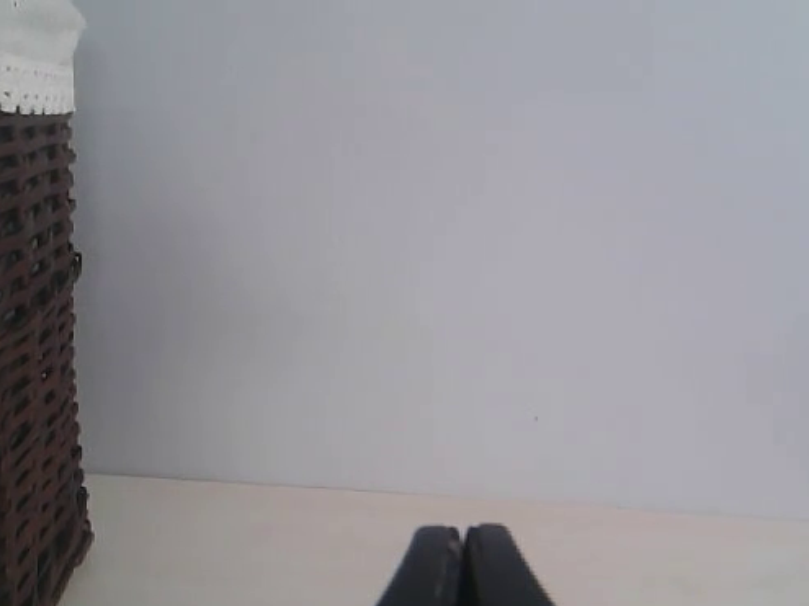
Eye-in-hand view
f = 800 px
To move the cloth at pixel (4, 49) away from the middle of the image, do I slide it right or left?
left
Suppose a sheet of paper hides the photo's left half. Would most of the basket at pixel (13, 534) be hidden?
yes
